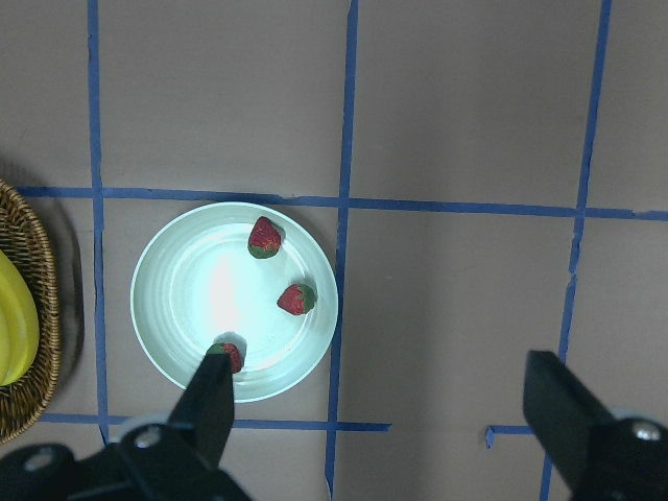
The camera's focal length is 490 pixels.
- What's the lateral misalignment of the plate seen at 199,304 relative to the jaws?
- Left 0.158 metres
- How far does the hand need to go straight ahead to be even with the plate seen at 199,304?
- Approximately 0.306 metres
